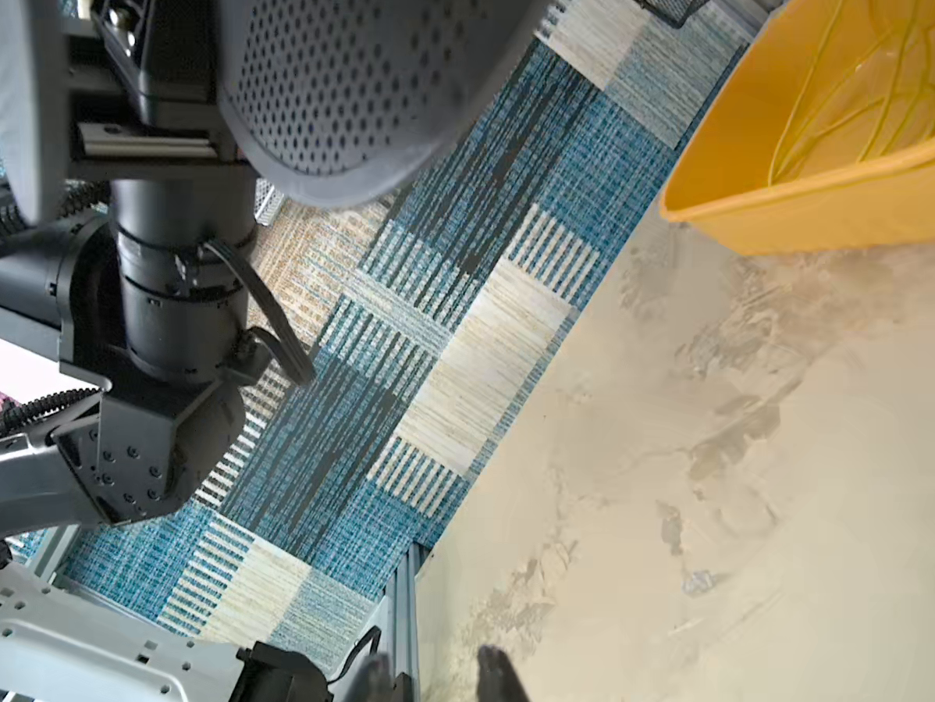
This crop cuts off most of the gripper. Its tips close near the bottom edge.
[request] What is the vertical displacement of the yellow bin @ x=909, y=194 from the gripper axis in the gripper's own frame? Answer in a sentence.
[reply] In the eye-in-hand camera, the up/down gap between the gripper's aim and the yellow bin @ x=909, y=194 is 5.7 centimeters up.
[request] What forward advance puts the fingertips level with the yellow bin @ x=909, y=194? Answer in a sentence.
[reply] The forward offset of the yellow bin @ x=909, y=194 from the gripper's fingertips along the gripper's pointing direction is 14.7 centimeters.
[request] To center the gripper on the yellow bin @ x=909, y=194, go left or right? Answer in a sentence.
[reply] Aligning the TCP with the yellow bin @ x=909, y=194 requires a shift to the right.
